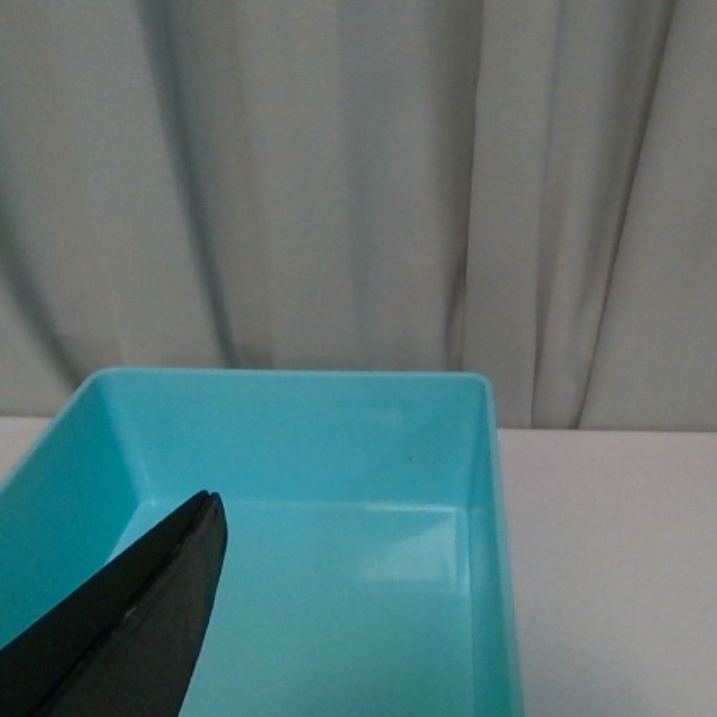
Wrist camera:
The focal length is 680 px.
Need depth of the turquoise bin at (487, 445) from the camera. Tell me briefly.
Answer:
About 36.8 cm.
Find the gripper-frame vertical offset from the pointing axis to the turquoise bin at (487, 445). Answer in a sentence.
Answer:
Go 15.8 cm down.
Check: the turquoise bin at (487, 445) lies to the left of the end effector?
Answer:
nope
